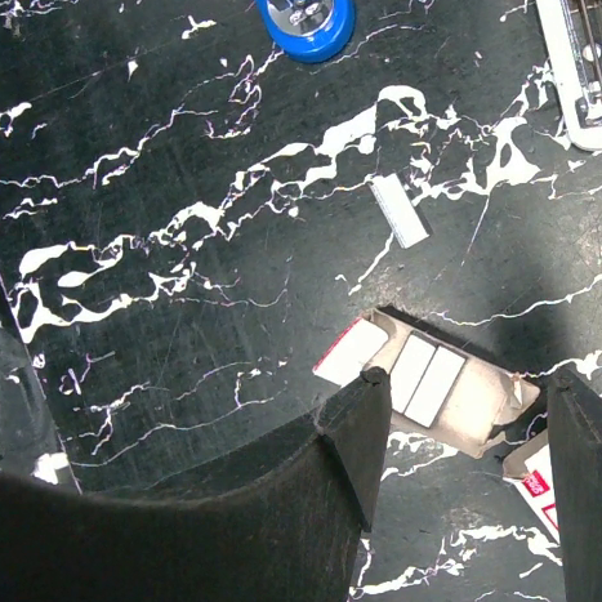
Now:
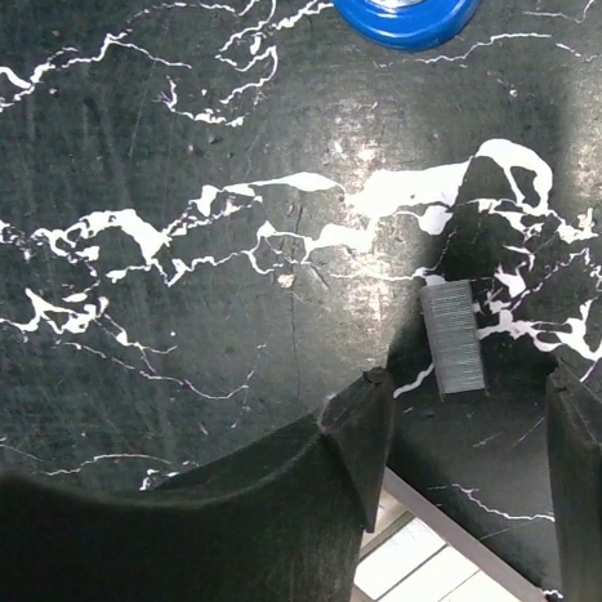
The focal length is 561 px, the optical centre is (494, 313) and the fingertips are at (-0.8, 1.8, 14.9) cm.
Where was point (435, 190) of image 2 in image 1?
[362, 127]
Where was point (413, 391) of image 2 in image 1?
[386, 255]
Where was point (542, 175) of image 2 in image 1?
[417, 97]
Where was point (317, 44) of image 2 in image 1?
[279, 74]
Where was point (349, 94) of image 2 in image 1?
[302, 93]
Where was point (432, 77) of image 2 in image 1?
[342, 68]
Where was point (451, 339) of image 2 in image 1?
[398, 212]
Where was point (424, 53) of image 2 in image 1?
[334, 58]
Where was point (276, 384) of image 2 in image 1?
[303, 282]
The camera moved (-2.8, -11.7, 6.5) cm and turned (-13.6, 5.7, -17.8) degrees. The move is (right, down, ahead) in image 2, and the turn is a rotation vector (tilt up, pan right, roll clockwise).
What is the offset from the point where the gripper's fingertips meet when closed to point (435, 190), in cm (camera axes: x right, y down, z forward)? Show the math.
In image 1: (362, 127)
Lens distortion: small
Corrected for the turn = (362, 127) rotated by (13.6, -5.7, 17.8) degrees = (378, -90)
Disparity in y = -90 - 190 = -280 px
Pixels from centre = -90 - 313 = -403 px
Depth = (focal length * move down - pixels from centre * move ahead) / disparity = (561 * (-11.7) - (-403) * 6.5) / (-280) = (-6563.7 - (-2619.5)) / (-280) = -3944.2 / (-280) = 14.1 cm
Right of the camera = (x - centre x) * depth / focal length = (435 - 494) * 14.1 / 561 = -1.5 cm
Down from the camera = (y - centre y) * depth / focal length = (190 - 313) * 14.1 / 561 = -3.1 cm
Offset = (right, down, depth) - fingertips = (-1.5, -3.1, 14.1) - (-0.8, 1.8, 14.9) = (-0.7, -4.9, -0.8) cm
If I closed now, would that point be between the fingertips? no
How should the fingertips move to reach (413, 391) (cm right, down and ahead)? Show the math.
In image 1: (386, 255)
Lens distortion: small
Corrected for the turn = (386, 255) rotated by (13.6, -5.7, 17.8) degrees = (366, 70)
Disparity in y = 70 - 391 = -321 px
Pixels from centre = 70 - 313 = -243 px
Depth = (focal length * move down - pixels from centre * move ahead) / disparity = (561 * (-11.7) - (-243) * 6.5) / (-321) = (-6563.7 - (-1579.5)) / (-321) = -4984.2 / (-321) = 15.5 cm
Right of the camera = (x - centre x) * depth / focal length = (413 - 494) * 15.5 / 561 = -2.2 cm
Down from the camera = (y - centre y) * depth / focal length = (391 - 313) * 15.5 / 561 = 2.2 cm
Offset = (right, down, depth) - fingertips = (-2.2, 2.2, 15.5) - (-0.8, 1.8, 14.9) = (-1.4, 0.4, 0.6) cm
If I closed now, would that point be between the fingertips? yes
